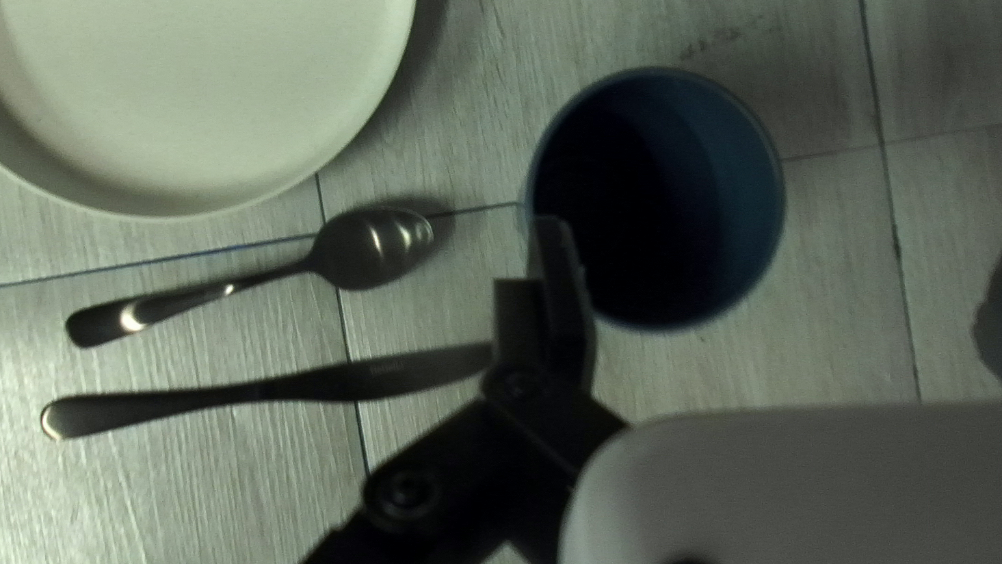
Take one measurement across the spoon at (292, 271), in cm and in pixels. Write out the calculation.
True size ≈ 19.4 cm
Edges: (76, 344), (431, 226)
Size in pixels = √((431 - 76)² + (344 - 226)²) = 374 px
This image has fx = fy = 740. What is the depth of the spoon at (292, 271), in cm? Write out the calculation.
Depth = focal length · true size / size in pixels = 740 · 19.4 / 374 = 38.4 cm
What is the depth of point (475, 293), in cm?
39.3
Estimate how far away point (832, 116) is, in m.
0.403
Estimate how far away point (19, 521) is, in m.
0.380
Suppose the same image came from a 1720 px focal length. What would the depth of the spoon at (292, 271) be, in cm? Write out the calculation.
Depth = focal length · true size / size in pixels = 1720 · 19.4 / 374 = 89.2 cm
